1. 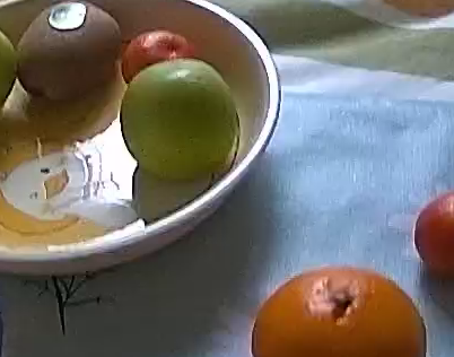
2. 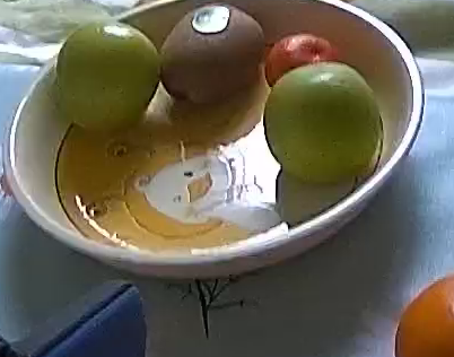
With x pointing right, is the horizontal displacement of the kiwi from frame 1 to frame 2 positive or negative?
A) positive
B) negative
A

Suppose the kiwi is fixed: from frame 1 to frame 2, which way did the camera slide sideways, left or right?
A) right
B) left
B

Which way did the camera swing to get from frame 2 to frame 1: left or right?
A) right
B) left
A

